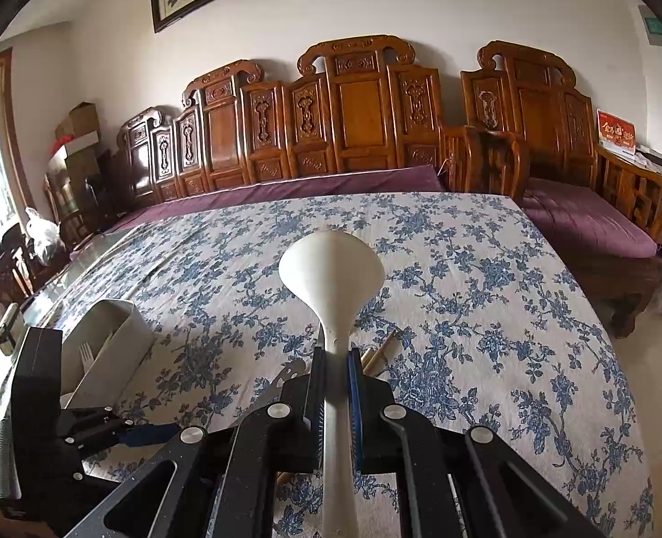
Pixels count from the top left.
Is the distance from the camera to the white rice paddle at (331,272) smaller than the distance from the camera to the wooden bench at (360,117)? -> yes
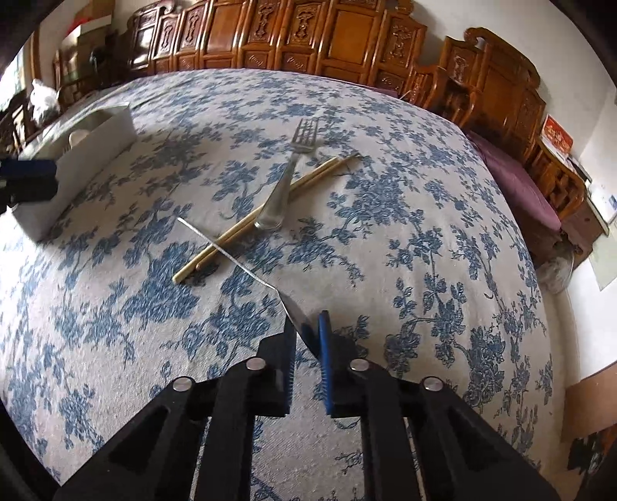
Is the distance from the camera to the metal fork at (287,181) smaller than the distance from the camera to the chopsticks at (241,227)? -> no
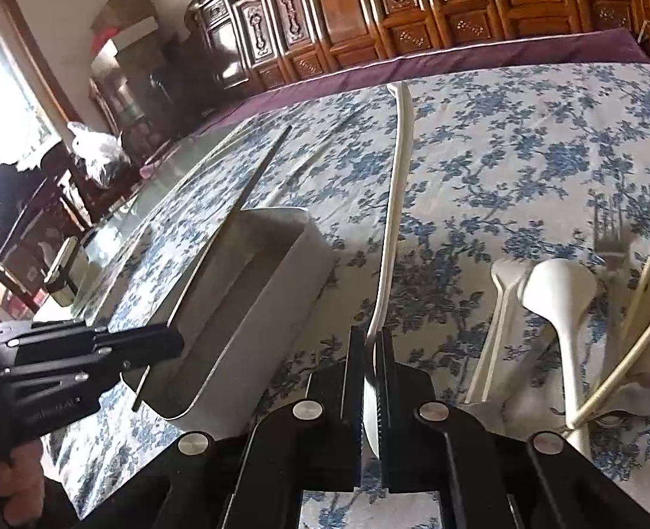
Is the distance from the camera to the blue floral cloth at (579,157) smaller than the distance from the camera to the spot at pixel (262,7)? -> yes
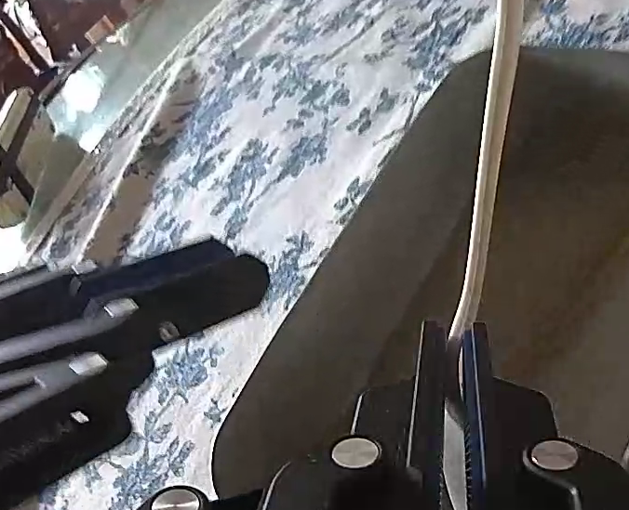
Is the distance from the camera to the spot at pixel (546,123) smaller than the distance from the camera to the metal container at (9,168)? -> yes
